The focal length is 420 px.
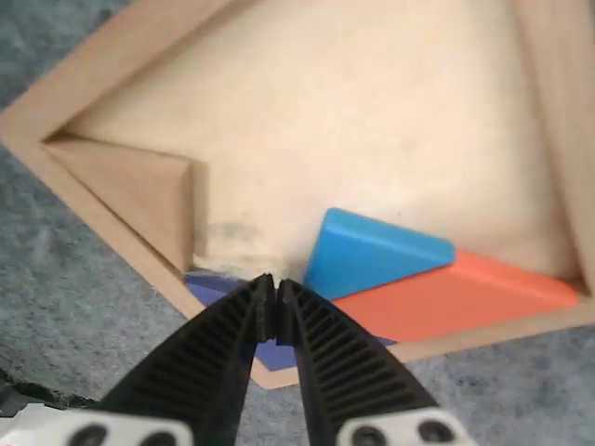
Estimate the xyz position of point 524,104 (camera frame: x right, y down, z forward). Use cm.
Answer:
(4.7, -2.5, 9.0)

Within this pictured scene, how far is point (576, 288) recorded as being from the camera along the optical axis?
113mm

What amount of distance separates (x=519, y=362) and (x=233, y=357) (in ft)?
0.334

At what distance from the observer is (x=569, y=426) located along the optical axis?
0.161 metres

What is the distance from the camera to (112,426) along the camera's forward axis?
7.0 centimetres

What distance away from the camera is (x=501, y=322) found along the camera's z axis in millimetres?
120

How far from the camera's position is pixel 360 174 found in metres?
0.106

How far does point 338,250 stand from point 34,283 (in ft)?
0.372

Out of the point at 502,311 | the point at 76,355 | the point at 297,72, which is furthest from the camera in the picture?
the point at 76,355

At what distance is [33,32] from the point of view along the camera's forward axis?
9.4cm

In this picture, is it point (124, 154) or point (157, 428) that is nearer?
point (157, 428)

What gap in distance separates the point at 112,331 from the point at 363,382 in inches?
4.44

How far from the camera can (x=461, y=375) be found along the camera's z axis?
0.151 m

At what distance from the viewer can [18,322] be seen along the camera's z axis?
0.547 ft

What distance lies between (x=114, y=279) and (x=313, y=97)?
0.095m

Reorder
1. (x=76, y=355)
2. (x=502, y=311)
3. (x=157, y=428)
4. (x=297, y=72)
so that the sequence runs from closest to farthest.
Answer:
(x=157, y=428), (x=297, y=72), (x=502, y=311), (x=76, y=355)

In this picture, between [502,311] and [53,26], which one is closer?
[53,26]

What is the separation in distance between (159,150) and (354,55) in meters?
0.055

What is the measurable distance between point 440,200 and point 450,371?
74mm

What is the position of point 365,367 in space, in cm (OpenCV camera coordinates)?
(1.3, 3.2, 9.3)

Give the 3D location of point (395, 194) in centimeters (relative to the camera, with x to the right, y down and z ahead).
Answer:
(2.3, -0.7, 10.8)

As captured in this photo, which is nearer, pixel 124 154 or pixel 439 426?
pixel 439 426

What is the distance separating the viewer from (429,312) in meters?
0.121
